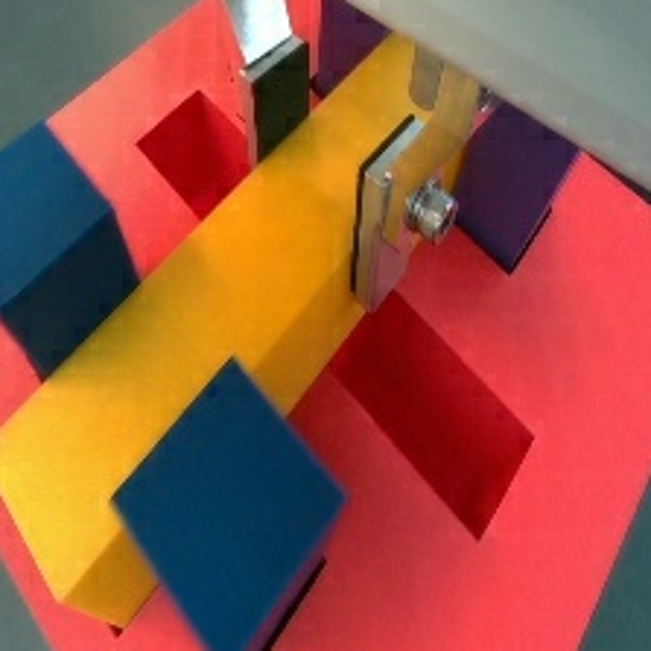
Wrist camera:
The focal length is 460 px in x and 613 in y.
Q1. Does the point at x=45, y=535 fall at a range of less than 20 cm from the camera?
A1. Yes.

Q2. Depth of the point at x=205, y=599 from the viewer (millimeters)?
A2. 75 mm.

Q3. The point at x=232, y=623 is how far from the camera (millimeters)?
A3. 75 mm.

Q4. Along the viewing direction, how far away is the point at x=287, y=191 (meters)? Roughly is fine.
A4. 0.13 m.

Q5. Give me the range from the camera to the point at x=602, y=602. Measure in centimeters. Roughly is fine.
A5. 19 cm.

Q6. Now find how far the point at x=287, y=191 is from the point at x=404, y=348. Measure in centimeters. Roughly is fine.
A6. 7 cm.

